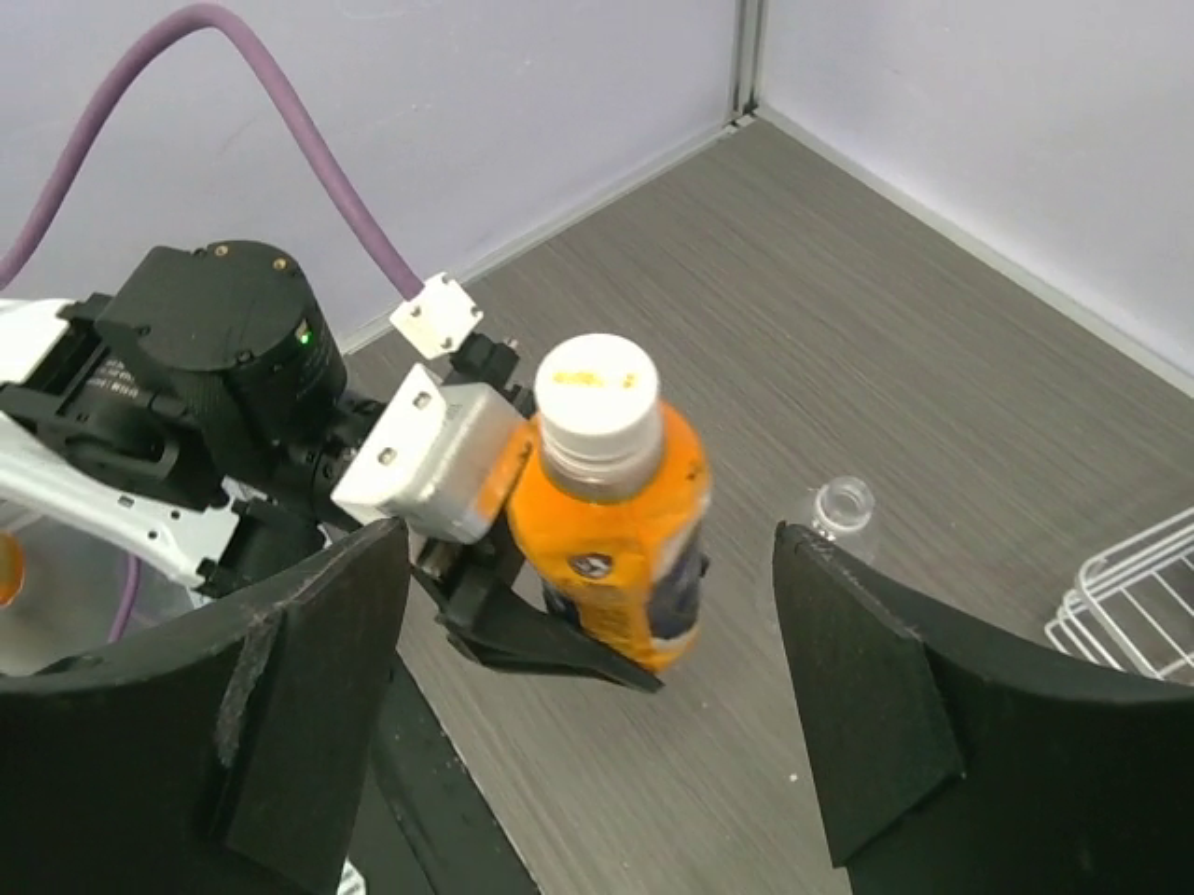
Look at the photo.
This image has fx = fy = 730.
Pushing the small colourless plastic bottle to the small round cream cap at (597, 392) moves it, in depth from the camera, closer
the small colourless plastic bottle is the destination; in depth from the camera, the orange label goes farther
direction to move the small colourless plastic bottle to reach the small round cream cap at (597, 392), left or right: left
The small colourless plastic bottle is placed, relative to the orange label, to the right in this shot.
Toward the orange label, the small round cream cap at (597, 392) must move in the image in this vertical direction: down.
